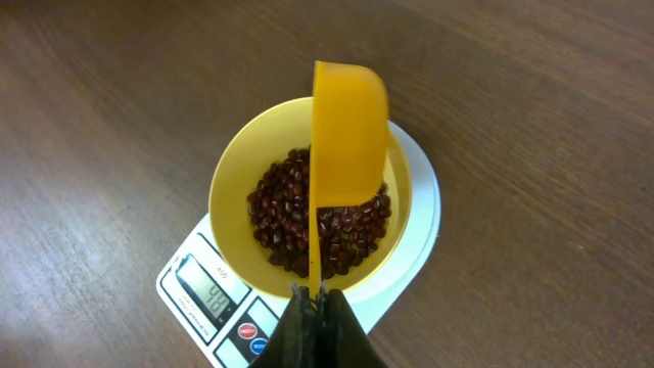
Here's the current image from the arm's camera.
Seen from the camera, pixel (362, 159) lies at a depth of 113 millimetres.
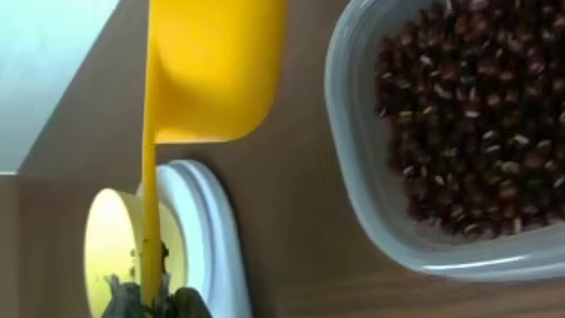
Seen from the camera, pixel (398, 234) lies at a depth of 235 millimetres.
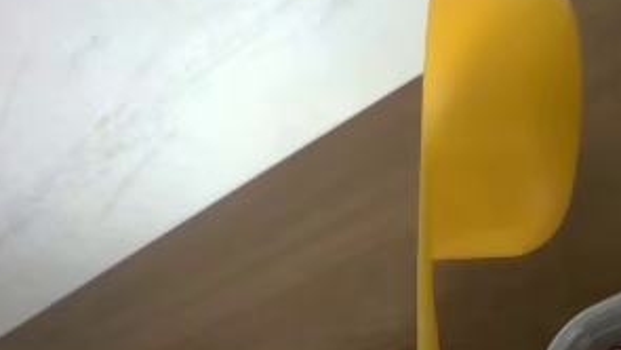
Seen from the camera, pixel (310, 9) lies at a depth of 544 millimetres.
